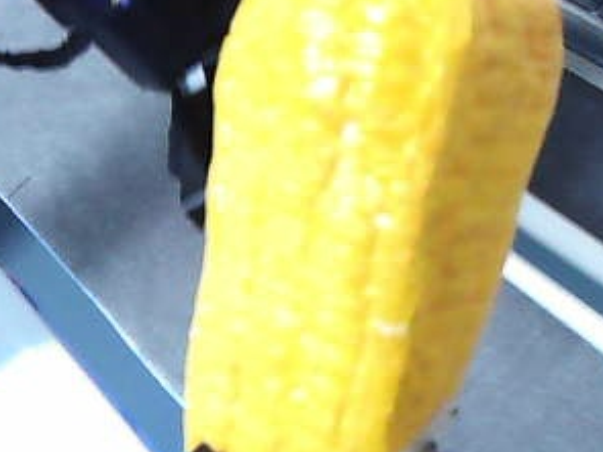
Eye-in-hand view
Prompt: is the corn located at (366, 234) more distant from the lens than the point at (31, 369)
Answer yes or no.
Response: no

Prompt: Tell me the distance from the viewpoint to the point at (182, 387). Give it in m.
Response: 0.493 m

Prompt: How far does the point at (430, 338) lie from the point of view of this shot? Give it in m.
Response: 0.108 m

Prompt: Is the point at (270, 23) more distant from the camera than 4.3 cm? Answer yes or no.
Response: yes

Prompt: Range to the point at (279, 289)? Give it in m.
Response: 0.108 m

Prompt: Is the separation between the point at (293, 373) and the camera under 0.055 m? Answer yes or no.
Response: no

